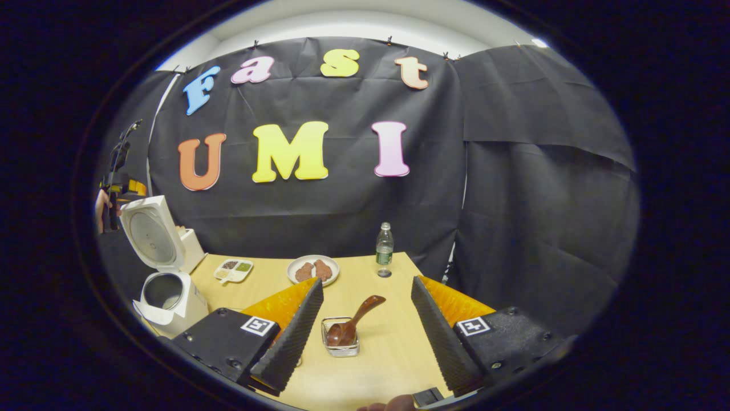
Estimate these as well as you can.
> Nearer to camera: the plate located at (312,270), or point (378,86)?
The plate located at (312,270), it seems.
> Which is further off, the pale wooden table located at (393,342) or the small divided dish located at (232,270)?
The small divided dish is farther.
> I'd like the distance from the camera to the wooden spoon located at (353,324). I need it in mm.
I'd say 311 mm.
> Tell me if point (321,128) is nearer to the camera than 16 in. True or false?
False.
